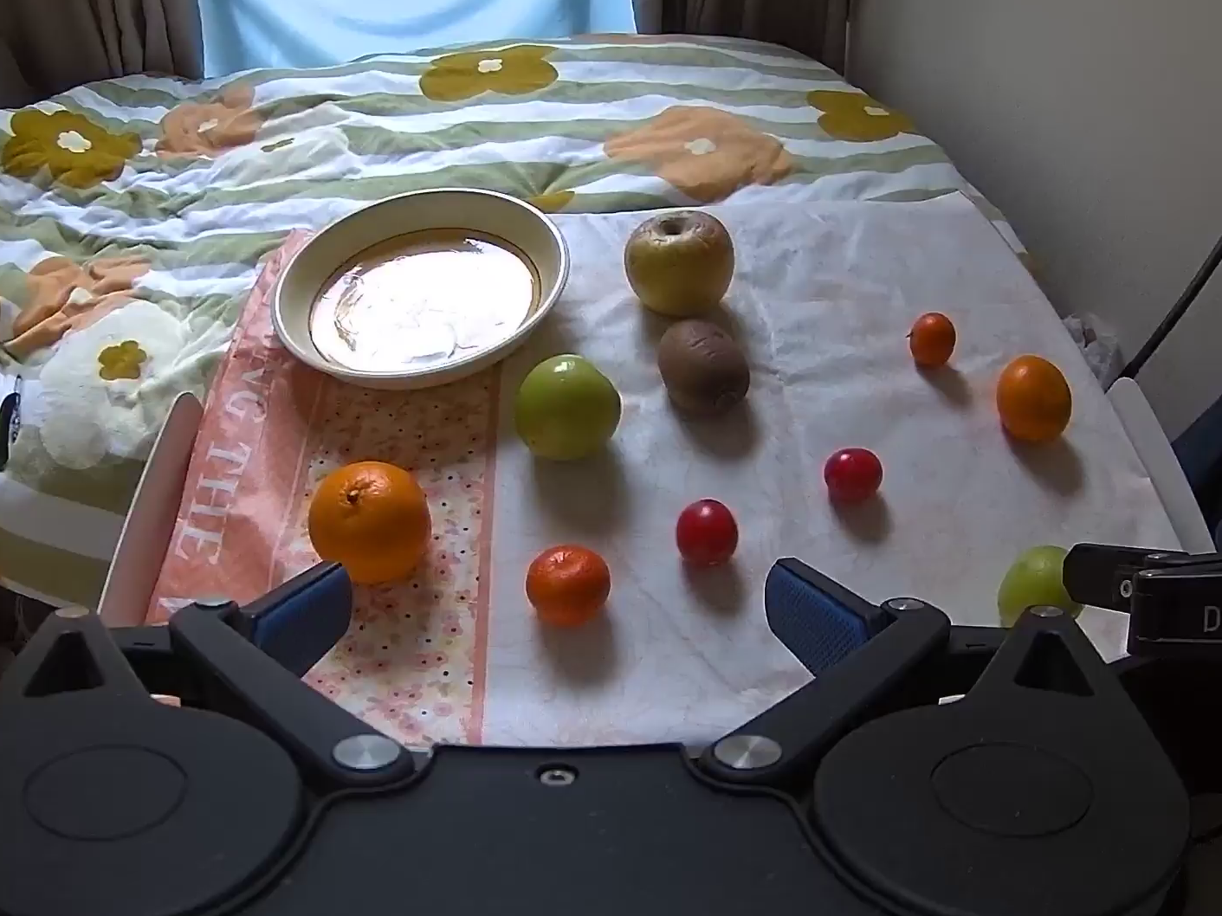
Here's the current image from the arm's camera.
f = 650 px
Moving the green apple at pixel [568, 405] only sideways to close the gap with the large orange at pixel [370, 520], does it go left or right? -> left
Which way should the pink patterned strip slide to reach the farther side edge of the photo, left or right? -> right
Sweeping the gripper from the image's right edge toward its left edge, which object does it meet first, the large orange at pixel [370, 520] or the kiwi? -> the kiwi
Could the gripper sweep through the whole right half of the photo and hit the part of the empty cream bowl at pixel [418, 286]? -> no
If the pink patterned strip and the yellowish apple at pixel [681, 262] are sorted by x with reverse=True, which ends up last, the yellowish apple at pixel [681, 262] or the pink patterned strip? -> the pink patterned strip
